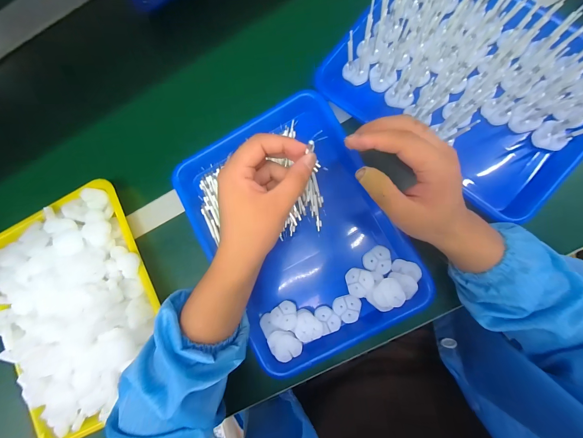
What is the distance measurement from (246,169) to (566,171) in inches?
15.08

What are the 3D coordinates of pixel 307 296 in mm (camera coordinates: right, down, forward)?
(22, 109, 351)

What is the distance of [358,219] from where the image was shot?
1.160 feet

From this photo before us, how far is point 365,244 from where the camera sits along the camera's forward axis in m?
0.351

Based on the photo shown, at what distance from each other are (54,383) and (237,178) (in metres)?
0.382

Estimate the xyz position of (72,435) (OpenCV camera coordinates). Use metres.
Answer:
(-0.310, 0.306, 0.356)

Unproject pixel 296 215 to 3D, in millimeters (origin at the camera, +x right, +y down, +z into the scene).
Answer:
(6, -5, 356)

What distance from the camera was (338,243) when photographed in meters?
0.352

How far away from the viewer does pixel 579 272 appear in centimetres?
25.4

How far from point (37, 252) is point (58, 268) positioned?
42mm

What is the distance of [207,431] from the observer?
0.249m

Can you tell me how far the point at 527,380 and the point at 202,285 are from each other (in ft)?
1.120

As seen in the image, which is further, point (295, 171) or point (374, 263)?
point (374, 263)

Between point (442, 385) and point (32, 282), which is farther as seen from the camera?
point (32, 282)

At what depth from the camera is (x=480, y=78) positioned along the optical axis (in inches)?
12.96

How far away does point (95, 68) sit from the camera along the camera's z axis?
2.235ft

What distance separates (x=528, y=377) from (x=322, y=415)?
22.5 cm

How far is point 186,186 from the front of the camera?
369 mm

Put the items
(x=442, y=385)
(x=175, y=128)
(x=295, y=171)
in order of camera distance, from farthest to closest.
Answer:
(x=175, y=128), (x=442, y=385), (x=295, y=171)

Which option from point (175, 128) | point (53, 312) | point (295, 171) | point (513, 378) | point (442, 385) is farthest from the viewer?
point (175, 128)

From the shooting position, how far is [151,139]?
86.2 cm

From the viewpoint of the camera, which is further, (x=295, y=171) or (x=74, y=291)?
(x=74, y=291)

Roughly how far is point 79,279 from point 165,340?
20.5 cm
